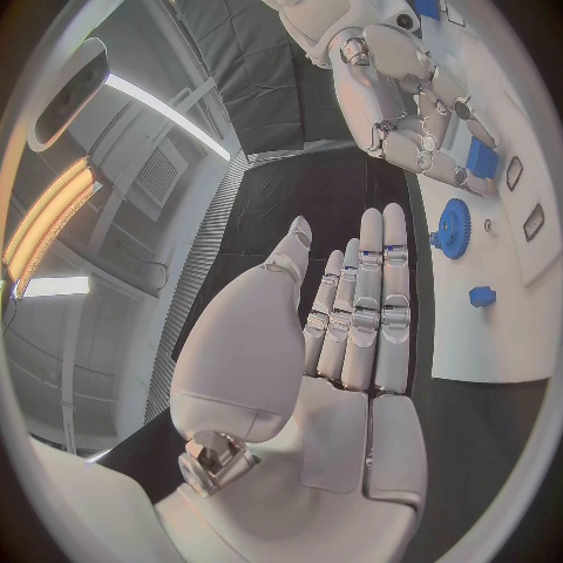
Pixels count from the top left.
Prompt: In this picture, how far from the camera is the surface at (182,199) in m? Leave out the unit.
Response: 1.90

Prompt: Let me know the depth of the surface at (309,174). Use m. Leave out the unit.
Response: 1.03

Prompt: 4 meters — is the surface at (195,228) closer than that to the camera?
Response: Yes

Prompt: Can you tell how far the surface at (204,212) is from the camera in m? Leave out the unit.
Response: 1.87

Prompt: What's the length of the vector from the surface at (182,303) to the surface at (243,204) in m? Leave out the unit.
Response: 0.97

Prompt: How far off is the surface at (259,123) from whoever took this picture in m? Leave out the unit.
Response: 0.97

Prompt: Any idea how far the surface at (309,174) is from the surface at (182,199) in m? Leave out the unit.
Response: 1.87

